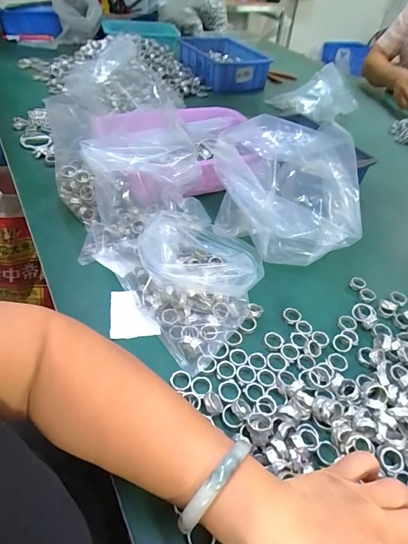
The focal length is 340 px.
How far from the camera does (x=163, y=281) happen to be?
37.4 cm

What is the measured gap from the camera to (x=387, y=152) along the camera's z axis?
0.782 meters

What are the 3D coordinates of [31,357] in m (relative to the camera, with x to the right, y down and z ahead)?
(-0.116, 0.057, 0.228)

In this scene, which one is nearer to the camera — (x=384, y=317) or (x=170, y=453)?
(x=170, y=453)

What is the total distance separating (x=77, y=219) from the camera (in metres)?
0.518

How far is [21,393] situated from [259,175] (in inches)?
17.49

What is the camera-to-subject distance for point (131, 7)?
4.304 feet

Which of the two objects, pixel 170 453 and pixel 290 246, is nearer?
pixel 170 453

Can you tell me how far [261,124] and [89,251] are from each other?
312 mm

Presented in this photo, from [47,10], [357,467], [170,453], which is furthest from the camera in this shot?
[47,10]

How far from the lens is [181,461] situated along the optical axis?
218 mm

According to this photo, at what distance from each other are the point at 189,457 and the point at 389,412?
0.721 feet

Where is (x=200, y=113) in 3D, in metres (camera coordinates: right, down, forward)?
(-0.006, -0.321, 0.682)

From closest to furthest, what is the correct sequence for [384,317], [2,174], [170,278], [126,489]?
[126,489] < [170,278] < [384,317] < [2,174]

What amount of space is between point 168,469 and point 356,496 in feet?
0.423

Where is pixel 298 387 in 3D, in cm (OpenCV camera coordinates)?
(9.4, 11.6, 33.8)

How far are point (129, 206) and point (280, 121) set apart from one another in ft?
0.821

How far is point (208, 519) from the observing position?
20.6cm

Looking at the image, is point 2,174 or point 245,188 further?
point 2,174

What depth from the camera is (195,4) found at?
1559mm

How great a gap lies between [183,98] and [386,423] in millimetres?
941

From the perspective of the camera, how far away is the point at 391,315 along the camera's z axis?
43.5 centimetres

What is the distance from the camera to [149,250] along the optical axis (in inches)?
15.60
